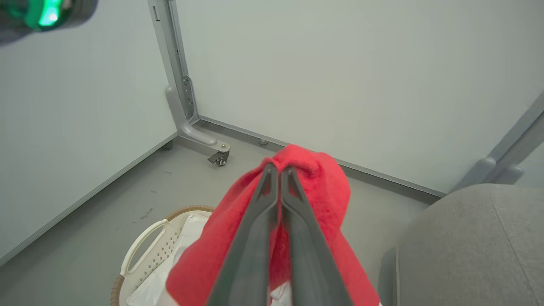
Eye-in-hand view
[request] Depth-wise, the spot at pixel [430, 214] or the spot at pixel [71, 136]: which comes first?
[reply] The spot at pixel [430, 214].
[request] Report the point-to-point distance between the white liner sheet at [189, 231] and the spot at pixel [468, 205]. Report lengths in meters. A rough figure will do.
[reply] 0.51 meters.
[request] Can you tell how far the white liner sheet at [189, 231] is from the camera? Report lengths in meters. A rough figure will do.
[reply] 0.46 meters.
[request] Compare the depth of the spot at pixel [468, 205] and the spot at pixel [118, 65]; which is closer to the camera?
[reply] The spot at pixel [468, 205].
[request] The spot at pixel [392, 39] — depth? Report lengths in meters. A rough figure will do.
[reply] 0.46 meters.
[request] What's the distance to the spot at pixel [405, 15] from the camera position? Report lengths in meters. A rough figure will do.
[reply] 0.42 meters.
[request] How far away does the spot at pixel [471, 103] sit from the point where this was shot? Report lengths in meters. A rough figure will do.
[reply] 0.46 meters.
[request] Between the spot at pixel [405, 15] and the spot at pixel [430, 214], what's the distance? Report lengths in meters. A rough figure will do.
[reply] 0.41 meters.
